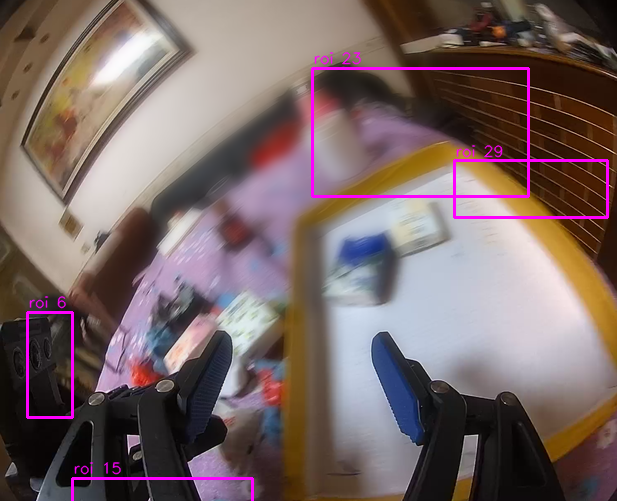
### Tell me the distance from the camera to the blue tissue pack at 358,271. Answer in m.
0.229

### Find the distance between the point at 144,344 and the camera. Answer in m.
0.417

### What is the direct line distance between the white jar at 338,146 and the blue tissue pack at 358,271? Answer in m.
0.250

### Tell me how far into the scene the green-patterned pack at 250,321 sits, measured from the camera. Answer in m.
0.238

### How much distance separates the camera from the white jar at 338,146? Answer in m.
0.392

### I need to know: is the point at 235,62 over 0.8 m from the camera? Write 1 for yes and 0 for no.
1

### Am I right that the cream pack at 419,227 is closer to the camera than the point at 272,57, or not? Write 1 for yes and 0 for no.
1

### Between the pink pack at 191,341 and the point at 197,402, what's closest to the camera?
point at 197,402

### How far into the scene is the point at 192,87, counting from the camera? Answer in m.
1.379

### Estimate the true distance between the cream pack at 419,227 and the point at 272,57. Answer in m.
1.720

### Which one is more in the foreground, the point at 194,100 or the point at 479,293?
point at 479,293

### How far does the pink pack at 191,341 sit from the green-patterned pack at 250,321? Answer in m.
0.084

